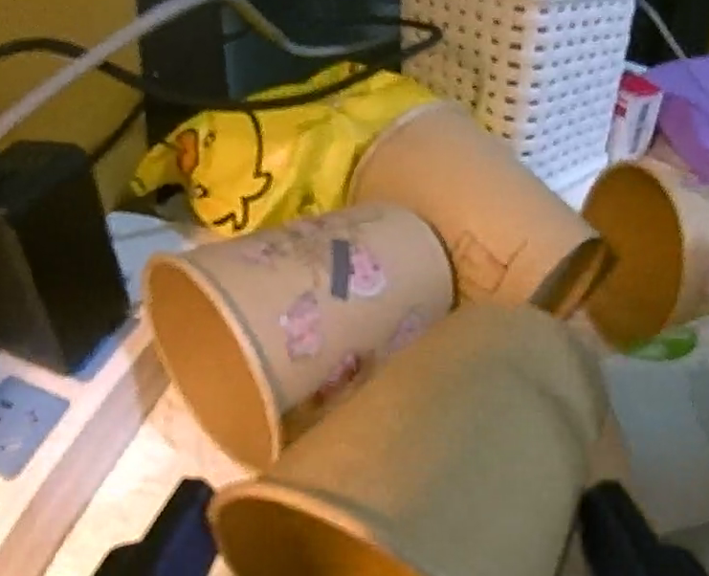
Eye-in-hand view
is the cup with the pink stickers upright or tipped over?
It's tipped over on its side.

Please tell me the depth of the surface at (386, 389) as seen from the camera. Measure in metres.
0.115 m

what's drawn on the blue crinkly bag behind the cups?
The crinkly bag is yellow, not blue, and it has a cartoon duck-like face on it.

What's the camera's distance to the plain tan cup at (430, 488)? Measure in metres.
0.087 m

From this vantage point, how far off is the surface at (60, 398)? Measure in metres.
0.168 m

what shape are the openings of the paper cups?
round

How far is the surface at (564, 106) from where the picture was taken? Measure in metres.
0.268 m

